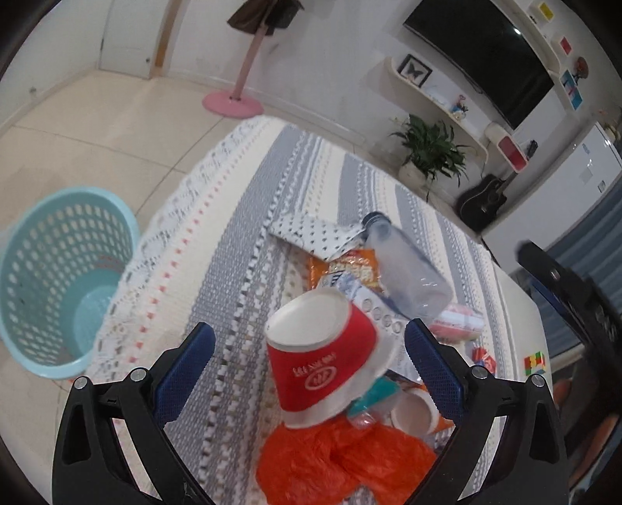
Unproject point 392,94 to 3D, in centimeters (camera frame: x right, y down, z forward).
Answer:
(50.8, -102.4, 119.0)

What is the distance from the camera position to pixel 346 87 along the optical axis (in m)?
1.21

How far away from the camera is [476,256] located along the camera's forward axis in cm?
49.9

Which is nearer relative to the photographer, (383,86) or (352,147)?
(383,86)

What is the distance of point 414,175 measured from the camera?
135.8 cm

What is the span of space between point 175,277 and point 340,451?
182 millimetres

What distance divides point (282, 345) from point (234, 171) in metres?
0.23

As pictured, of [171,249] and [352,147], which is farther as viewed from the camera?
[352,147]

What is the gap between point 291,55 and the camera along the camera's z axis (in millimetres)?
1060

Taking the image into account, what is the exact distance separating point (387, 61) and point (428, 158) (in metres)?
0.66

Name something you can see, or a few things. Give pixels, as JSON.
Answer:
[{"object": "pale tiled floor", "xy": [116, 116]}, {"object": "black television", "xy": [478, 54]}]

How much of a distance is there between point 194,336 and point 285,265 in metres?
0.15

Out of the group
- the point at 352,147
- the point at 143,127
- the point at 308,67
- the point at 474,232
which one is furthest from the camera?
the point at 474,232

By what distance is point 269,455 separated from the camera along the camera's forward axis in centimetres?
11.1

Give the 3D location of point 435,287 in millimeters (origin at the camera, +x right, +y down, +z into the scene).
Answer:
(109, 27, 190)

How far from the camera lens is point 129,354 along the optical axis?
12.7cm

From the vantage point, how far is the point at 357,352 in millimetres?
126

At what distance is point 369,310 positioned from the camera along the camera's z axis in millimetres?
184
